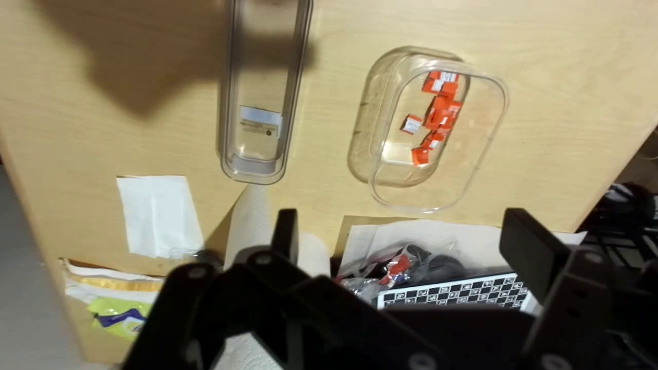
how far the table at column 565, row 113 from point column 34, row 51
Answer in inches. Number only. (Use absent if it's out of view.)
26.1
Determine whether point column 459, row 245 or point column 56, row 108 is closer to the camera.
point column 56, row 108
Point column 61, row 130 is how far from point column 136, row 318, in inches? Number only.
16.4
